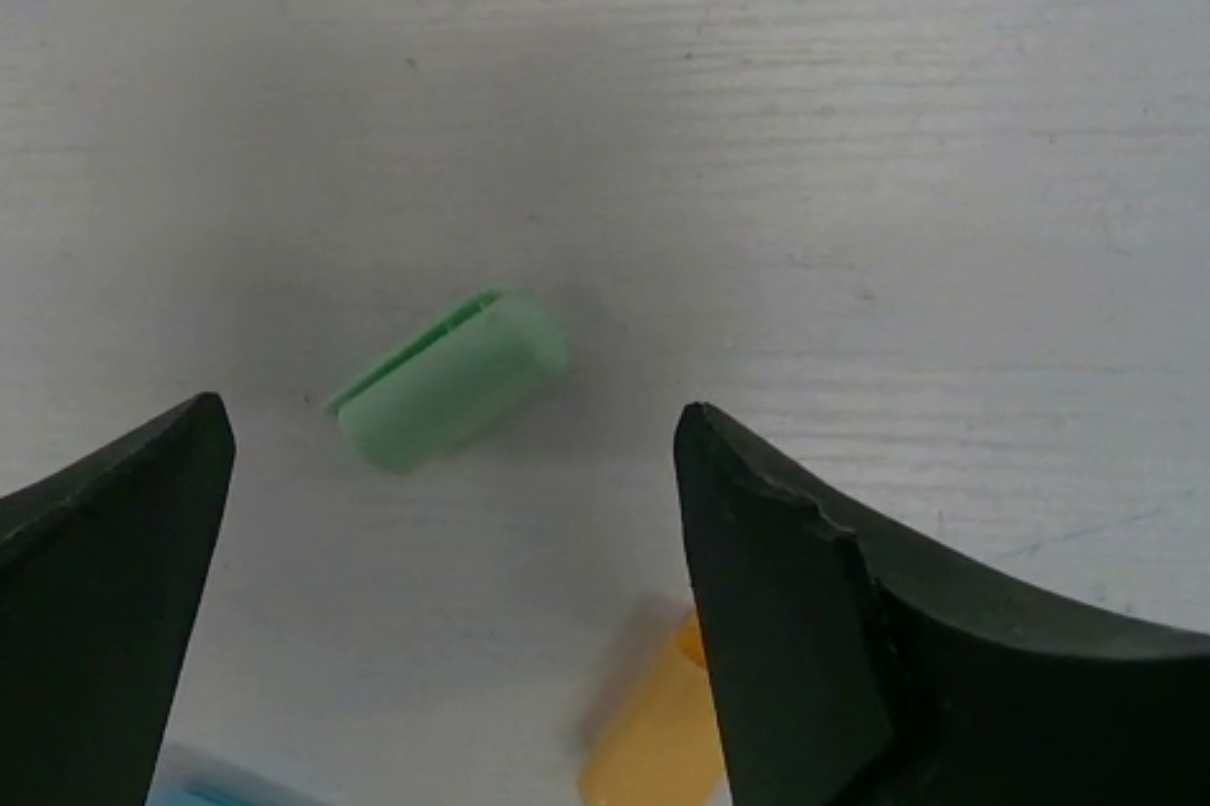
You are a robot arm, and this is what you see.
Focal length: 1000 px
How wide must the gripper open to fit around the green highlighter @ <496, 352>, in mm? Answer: 21 mm
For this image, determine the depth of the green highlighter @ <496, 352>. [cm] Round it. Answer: 17 cm
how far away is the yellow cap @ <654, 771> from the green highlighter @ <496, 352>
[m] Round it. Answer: 0.09 m
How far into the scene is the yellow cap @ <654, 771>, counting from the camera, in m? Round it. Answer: 0.19 m
